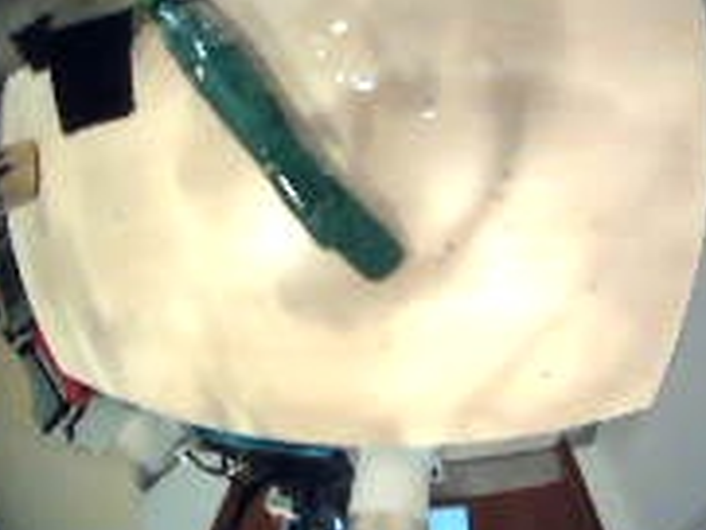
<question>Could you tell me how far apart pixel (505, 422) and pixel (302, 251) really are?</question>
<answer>Close to 27.9 cm.</answer>
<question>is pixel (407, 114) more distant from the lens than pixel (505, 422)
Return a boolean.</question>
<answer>false</answer>
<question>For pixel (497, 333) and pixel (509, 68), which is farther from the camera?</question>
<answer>Probably pixel (497, 333).</answer>
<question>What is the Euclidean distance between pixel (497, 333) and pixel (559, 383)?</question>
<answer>My estimate is 10.5 cm.</answer>
